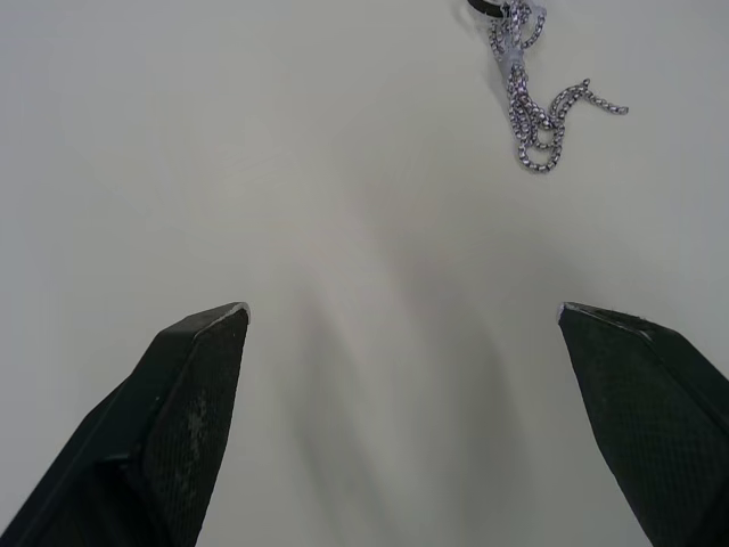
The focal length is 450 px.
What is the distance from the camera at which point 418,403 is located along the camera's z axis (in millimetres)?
131

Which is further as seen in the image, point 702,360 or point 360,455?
point 360,455

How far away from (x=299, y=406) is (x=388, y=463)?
0.03m

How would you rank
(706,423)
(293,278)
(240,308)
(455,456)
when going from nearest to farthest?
1. (706,423)
2. (240,308)
3. (455,456)
4. (293,278)

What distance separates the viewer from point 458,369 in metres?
0.13

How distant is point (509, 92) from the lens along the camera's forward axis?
0.15 metres

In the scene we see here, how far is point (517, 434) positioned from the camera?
121 millimetres

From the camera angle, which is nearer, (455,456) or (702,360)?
(702,360)

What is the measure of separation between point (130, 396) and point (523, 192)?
0.12 meters

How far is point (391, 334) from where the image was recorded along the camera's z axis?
0.14m

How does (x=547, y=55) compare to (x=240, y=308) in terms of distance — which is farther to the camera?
(x=547, y=55)

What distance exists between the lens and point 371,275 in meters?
0.14

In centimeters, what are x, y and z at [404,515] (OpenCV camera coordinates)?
(1.1, 6.7, 12.3)

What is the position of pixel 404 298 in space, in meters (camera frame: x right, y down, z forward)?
(0.012, 0.008, 0.139)

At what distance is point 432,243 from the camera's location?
0.466 feet

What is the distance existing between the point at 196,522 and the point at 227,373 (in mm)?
25

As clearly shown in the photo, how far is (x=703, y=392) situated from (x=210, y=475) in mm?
75

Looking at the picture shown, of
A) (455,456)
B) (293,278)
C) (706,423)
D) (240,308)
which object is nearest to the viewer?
(706,423)

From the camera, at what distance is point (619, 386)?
0.253ft

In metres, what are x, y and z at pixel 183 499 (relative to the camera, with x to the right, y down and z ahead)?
(-0.026, 0.033, 0.064)

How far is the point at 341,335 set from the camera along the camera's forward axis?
14.0 cm

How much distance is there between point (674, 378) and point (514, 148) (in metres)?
0.10

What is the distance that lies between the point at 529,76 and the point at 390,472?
0.14m
